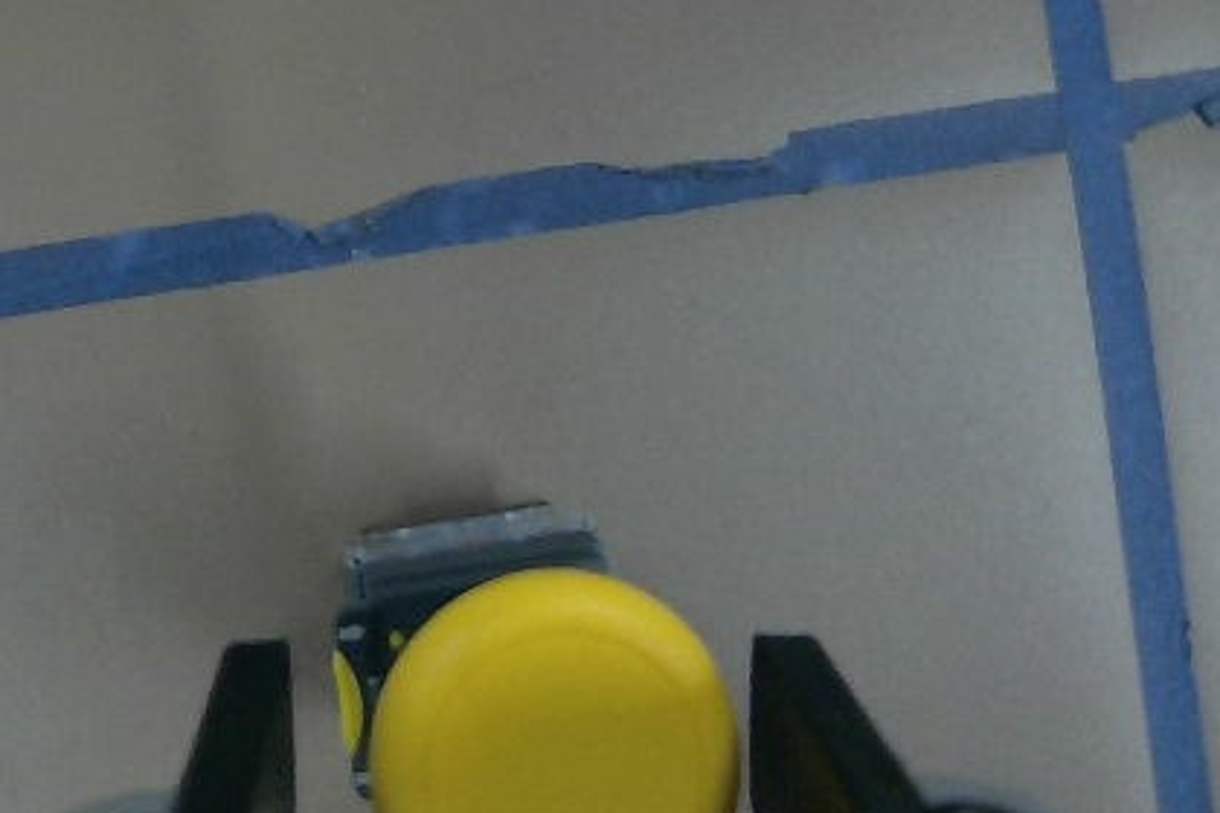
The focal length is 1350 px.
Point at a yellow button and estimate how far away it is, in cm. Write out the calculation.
Position in the image: (559, 750)
Edge pixels: (373, 746), (736, 746)
Apparent size = 736 − 373 = 363 px
Actual size ≈ 3.8 cm
Depth = focal length × actual size ÷ apparent size = 1350 × 3.8 ÷ 363 = 14.1 cm
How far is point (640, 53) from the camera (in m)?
0.212
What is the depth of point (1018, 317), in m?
0.219
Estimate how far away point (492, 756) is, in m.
0.135
